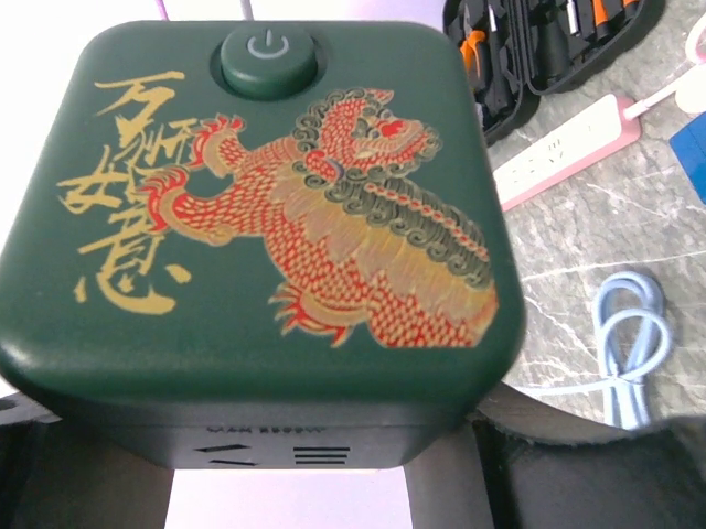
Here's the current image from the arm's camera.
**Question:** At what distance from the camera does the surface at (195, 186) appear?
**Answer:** approx. 58 millimeters

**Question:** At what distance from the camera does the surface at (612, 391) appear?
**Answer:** approx. 463 millimeters

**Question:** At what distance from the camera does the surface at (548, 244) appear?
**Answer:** approx. 547 millimeters

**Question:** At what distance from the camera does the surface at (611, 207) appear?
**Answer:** approx. 472 millimeters

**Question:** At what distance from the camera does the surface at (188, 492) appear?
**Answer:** approx. 621 millimeters

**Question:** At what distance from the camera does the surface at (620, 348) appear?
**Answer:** approx. 458 millimeters

